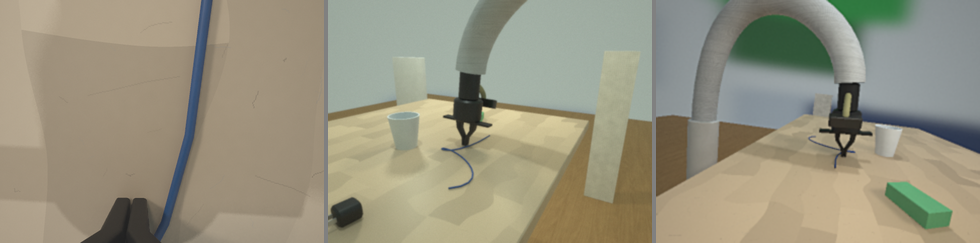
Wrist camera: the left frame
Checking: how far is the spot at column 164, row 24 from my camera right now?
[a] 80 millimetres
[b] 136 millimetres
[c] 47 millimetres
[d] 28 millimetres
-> a
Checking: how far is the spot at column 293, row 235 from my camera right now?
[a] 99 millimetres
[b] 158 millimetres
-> a
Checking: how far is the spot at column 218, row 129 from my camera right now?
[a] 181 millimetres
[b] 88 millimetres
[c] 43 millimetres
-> b
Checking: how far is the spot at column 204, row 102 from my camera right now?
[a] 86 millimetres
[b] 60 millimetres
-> a
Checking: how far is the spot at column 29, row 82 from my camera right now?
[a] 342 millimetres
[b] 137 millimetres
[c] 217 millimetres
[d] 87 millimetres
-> d
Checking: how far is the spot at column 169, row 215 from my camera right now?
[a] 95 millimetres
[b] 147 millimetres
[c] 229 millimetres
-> a
